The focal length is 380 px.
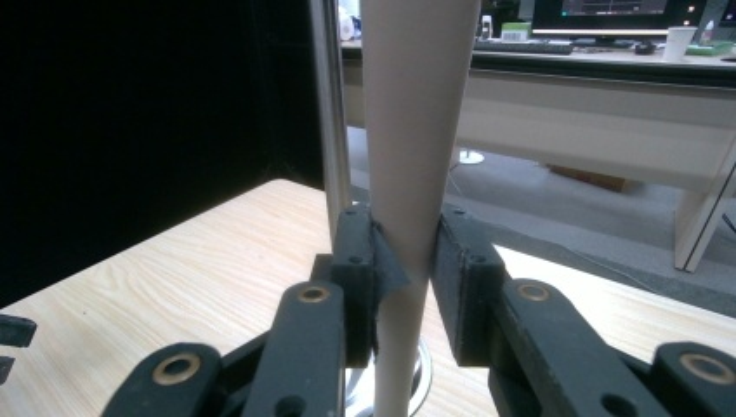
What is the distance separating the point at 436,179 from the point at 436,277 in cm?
2.7

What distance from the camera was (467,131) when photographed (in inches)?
59.87

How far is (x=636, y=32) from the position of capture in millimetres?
1417

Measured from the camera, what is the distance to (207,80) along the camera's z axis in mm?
1248

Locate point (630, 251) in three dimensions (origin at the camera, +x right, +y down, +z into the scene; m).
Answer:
(1.014, 0.164, 1.441)

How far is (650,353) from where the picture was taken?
1.220ft

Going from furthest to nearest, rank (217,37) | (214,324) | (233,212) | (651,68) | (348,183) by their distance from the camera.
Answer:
1. (217,37)
2. (651,68)
3. (233,212)
4. (214,324)
5. (348,183)

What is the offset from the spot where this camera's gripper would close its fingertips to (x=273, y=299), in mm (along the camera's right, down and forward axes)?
(-120, 102, 335)

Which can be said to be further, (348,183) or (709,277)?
(709,277)

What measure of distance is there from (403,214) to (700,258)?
5.442ft

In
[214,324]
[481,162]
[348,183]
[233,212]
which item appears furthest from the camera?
[481,162]

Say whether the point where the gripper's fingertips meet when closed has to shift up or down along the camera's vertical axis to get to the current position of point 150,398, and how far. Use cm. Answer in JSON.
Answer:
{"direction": "down", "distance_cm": 1.9}

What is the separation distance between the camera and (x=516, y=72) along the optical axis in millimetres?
1297

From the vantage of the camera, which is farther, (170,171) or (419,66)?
(170,171)

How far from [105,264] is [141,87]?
30.21 inches

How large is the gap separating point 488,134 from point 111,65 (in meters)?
1.26

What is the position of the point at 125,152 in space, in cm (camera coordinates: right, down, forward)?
(-69.9, -16.3, 108.5)

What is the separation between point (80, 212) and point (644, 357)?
4.121ft

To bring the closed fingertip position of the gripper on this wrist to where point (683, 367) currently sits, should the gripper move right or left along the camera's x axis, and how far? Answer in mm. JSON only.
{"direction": "right", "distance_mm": 37}

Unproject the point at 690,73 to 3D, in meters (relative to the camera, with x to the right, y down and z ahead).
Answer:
(0.734, -0.306, 0.853)

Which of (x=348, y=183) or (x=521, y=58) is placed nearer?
(x=348, y=183)

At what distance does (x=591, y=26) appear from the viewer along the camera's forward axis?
148.8cm

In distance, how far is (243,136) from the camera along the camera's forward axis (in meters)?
1.43

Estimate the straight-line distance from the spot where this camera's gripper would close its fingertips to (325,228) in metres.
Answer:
0.47

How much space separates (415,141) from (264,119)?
4.871ft

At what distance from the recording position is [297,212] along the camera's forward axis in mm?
620

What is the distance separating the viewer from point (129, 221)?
114.4cm
